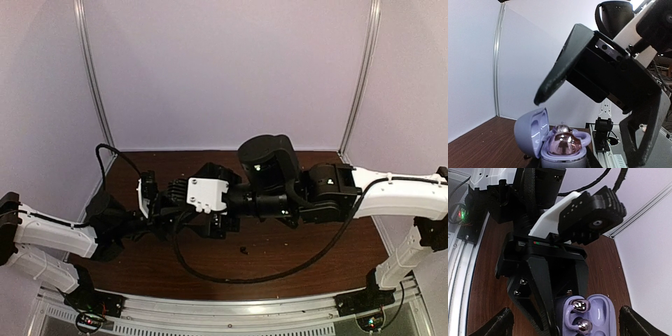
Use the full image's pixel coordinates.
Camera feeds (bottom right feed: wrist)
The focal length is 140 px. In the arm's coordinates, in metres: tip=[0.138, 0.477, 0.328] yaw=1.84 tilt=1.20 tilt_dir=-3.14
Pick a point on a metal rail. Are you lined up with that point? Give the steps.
Metal rail: at (452, 266)
Spot straight below the gripper: (555, 319)
Gap right in the image ~ -0.164 m
Gap up in the image ~ 0.124 m
Image right, in the arm's axes = (cos(yaw), sin(yaw)) = (cos(1.84), sin(1.84)) = (-0.266, 0.964)
Image up, in the arm's axes = (-sin(yaw), cos(yaw)) = (-0.964, -0.266)
Move = gap right * image right + gap up * image up = -0.164 * (-0.266, 0.964) + 0.124 * (-0.964, -0.266) = (-0.076, -0.191) m
Goal = tip + move = (0.138, 0.477) + (-0.076, -0.191) = (0.062, 0.286) m
Length of the move = sqrt((-0.076)**2 + (-0.191)**2) = 0.206 m
Lined up (within 0.02 m)? 0.206 >= 0.02, so no
